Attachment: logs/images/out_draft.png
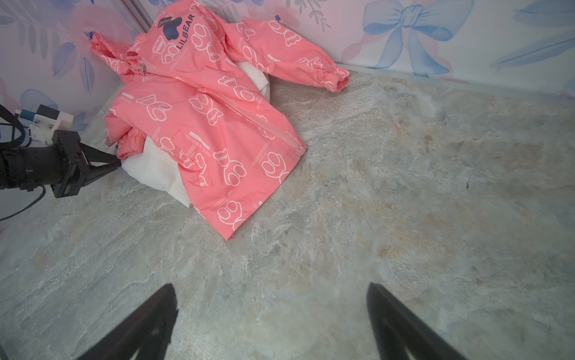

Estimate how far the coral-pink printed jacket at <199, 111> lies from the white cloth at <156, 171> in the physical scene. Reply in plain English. Best guess: 0.131 m.
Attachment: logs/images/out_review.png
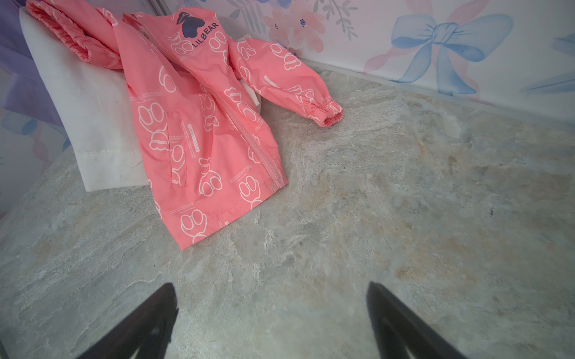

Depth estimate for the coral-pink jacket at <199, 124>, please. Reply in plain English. The depth is 0.332 m.
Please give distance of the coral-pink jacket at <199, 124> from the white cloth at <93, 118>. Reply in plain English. Approximately 0.147 m.
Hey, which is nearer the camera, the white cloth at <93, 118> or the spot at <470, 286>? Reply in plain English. The spot at <470, 286> is closer to the camera.
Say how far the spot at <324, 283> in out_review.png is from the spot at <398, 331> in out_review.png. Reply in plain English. It's about 0.215 m.
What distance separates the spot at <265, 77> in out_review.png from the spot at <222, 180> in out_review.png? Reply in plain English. The distance is about 0.194 m.
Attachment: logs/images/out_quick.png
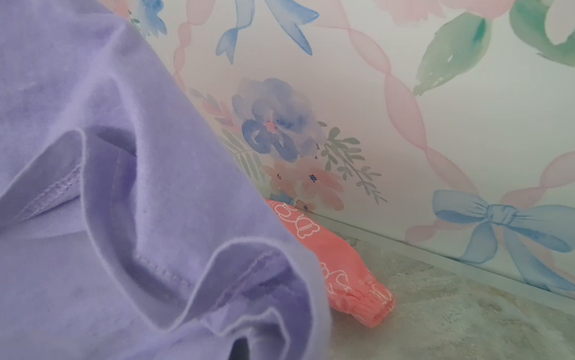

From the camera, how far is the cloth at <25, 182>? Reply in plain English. About 0.118 m from the camera.
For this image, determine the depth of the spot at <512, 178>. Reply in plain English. Around 0.392 m.
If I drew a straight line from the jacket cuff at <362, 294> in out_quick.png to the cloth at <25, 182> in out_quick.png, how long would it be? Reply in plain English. Estimated: 0.375 m.
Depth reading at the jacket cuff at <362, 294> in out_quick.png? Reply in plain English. Roughly 0.423 m from the viewpoint.
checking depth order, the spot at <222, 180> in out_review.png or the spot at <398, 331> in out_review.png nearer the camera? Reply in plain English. The spot at <398, 331> in out_review.png is closest.
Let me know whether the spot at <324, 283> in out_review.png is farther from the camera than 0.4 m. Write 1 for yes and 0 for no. 0
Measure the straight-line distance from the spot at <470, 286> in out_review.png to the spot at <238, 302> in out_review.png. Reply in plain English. Around 0.298 m.
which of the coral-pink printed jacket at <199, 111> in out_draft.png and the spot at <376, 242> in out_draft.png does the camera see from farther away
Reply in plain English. The farther one is the coral-pink printed jacket at <199, 111> in out_draft.png.
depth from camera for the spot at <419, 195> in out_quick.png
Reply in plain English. Roughly 0.468 m.
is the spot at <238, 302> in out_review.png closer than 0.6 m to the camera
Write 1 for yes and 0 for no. 1
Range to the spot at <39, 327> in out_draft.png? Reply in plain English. I'd estimate 0.349 m.
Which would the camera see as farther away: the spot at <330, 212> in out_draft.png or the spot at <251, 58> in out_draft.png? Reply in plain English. It's the spot at <251, 58> in out_draft.png.
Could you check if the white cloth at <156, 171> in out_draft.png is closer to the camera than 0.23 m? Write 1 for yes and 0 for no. 0
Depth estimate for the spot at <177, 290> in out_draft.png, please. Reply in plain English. Around 0.316 m.
